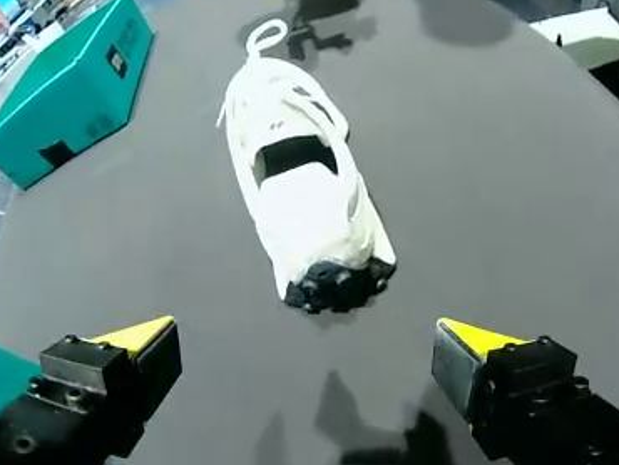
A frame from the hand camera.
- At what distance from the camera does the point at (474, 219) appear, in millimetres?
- Around 262 millimetres.
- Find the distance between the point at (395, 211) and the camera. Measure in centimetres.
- Approximately 28.9 centimetres.
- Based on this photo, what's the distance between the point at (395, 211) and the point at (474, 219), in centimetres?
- I get 6.6 centimetres.
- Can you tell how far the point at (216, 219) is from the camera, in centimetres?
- Its depth is about 34.2 centimetres.
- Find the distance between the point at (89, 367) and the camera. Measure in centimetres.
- Depth: 6.7 centimetres.
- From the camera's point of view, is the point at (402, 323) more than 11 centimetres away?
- Yep.
